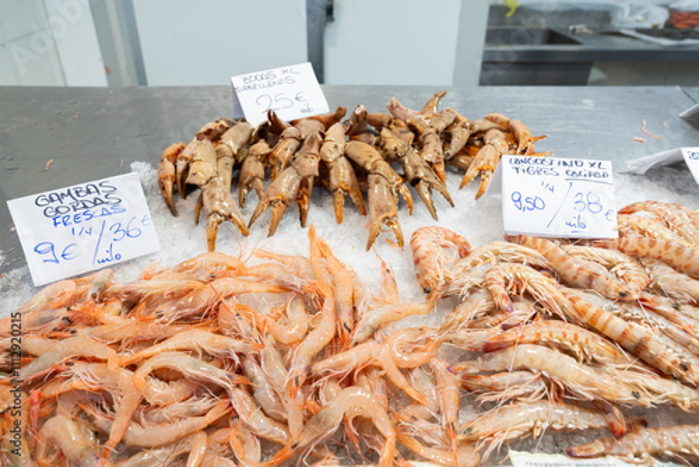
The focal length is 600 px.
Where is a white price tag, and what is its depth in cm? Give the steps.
Pixel: (84, 227)
Edges: (20, 241), (150, 214)
Span in pixels = √((150 - 20)² + (241 - 214)²) = 133 px
Actual span ≈ 13.5 cm
Distance = focal length × actual span / span in pixels = 600 × 13.5 / 133 = 60.9 cm
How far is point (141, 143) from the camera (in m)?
0.841
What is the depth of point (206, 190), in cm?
67.8
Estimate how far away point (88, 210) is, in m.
0.611
